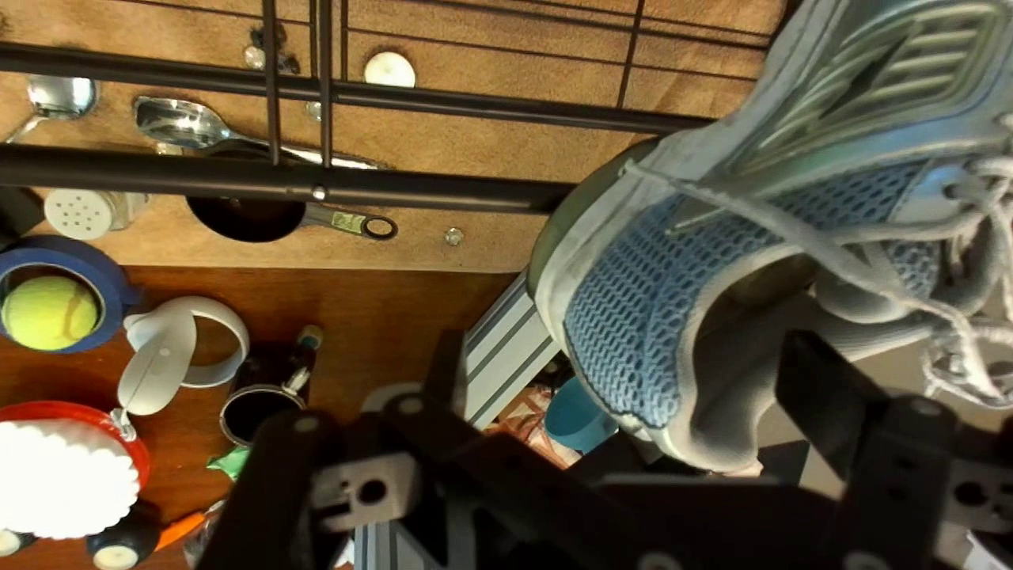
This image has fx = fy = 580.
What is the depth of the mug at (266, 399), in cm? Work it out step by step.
Real size ≈ 10.0 cm
Endpoints: (248, 445), (289, 345)
Size in pixels = √((289 − 248)² + (445 − 345)²) = 108 px
Distance from the camera = focal length × real size / size in pixels = 580 × 10.0 / 108 = 53.7 cm
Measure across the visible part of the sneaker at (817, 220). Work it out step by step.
Real size ≈ 9.5 cm
Endpoints: (733, 115), (914, 340)
Size in pixels = √((914 − 733)² + (340 − 115)²) = 289 px
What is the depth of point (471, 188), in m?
0.229
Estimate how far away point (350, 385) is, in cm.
64.5
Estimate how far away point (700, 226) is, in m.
0.180
